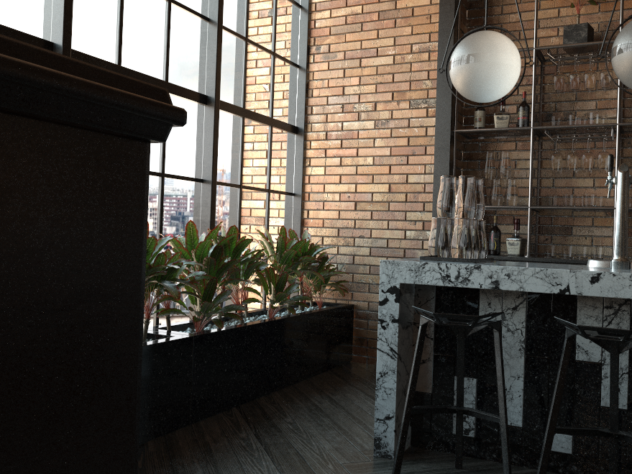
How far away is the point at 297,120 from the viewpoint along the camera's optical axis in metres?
5.34

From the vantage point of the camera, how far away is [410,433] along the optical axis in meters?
3.07

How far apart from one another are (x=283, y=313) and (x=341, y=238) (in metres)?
0.88

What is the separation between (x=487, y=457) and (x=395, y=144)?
2682 mm

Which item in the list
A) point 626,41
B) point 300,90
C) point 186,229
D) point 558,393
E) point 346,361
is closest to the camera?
point 558,393

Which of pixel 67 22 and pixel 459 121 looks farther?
pixel 459 121

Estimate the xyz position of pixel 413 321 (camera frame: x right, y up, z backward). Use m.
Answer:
(0.47, -0.41, -3.06)

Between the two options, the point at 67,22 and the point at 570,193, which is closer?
the point at 67,22

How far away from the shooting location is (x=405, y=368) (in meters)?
2.99

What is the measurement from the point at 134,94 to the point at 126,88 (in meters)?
0.01

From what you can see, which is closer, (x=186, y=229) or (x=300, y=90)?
(x=186, y=229)

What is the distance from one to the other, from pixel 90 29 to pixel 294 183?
2.30m

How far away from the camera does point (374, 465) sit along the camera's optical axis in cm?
282

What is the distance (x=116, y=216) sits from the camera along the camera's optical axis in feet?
2.12

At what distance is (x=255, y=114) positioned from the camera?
4.77m

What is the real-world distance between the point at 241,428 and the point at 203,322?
1.98ft

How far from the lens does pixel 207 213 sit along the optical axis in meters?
4.23

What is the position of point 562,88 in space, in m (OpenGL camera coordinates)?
(1.75, 1.06, -4.47)

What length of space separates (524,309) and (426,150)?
7.41ft

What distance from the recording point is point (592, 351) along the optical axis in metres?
2.69

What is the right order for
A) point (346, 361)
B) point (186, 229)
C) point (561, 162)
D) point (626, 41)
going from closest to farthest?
point (626, 41) < point (186, 229) < point (561, 162) < point (346, 361)

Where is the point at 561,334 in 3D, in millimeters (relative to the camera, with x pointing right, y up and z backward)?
(1068, -422, -2747)

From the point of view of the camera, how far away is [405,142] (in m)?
4.92
